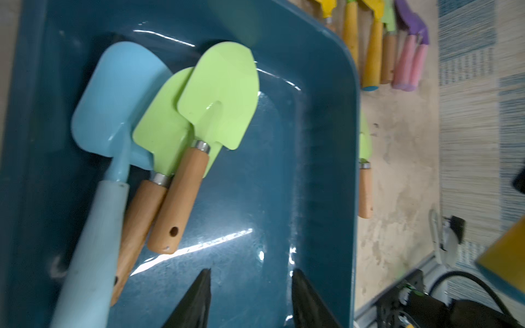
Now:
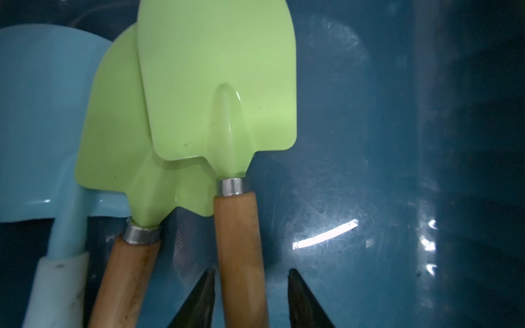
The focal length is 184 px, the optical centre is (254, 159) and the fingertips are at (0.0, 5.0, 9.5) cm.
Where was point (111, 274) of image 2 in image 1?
[143, 201]
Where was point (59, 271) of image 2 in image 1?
[121, 189]
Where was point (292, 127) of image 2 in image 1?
[240, 137]
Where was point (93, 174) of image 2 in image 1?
[142, 136]
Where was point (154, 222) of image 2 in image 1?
[169, 174]
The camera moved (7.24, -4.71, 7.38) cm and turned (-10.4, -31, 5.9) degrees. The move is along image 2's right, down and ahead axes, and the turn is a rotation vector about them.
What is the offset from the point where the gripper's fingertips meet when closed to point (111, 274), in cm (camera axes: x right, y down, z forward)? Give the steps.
Match in image 1: (143, 201)
Lens distortion: small
With the camera's turn undone = (143, 201) rotated by (10.4, 31, -5.9) degrees = (257, 167)
Shift in x = 257 - 111 = 146 px
Pixels from centre = 257 - 254 = 3 px
Depth = (focal length * move right - pixels from centre * move ahead) / shift = (184 * 7.24 - 3 * 7.38) / 146 = (1332.16 - 22.14) / 146 = 1310.02 / 146 = 9.0 cm
Right of the camera ≈ -7.0 cm
Down from the camera ≈ 5.3 cm
Offset = (right, down, depth) - fingertips = (-7.0, 5.3, 9.0) - (0.0, 5.0, 9.5) = (-7.0, 0.3, -0.5) cm
Between the fingers? no
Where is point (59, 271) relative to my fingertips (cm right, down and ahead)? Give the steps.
Match in image 1: (121, 189)
Lens distortion: small
With the camera's turn undone = (121, 189) rotated by (10.4, 31, -5.9) degrees = (241, 159)
Shift in x = 241 - 59 = 182 px
Pixels from centre = 241 - 254 = -13 px
Depth = (focal length * move right - pixels from centre * move ahead) / shift = (184 * 7.24 - (-13) * 7.38) / 182 = (1332.16 - (-95.94)) / 182 = 1428.1 / 182 = 7.8 cm
Right of the camera ≈ -8.3 cm
Down from the camera ≈ 4.5 cm
Offset = (right, down, depth) - fingertips = (-8.3, 4.5, 7.8) - (0.0, 5.0, 9.5) = (-8.3, -0.5, -1.7) cm
Between the fingers? no
